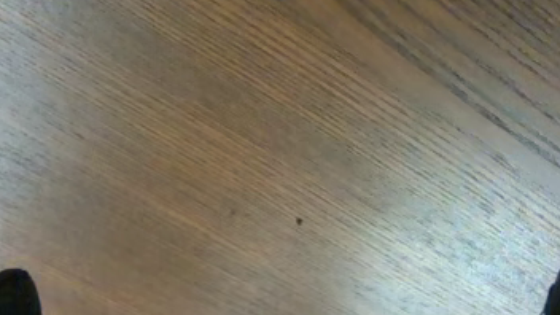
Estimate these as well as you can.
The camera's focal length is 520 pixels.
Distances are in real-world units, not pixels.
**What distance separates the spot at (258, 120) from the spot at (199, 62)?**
28 mm

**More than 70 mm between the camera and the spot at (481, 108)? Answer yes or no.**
Yes

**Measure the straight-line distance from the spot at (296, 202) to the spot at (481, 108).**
76 mm

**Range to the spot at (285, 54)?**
161 mm

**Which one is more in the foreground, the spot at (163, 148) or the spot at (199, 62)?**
The spot at (199, 62)

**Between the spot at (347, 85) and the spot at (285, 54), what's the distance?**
22 mm

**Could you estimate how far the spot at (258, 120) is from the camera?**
178 mm

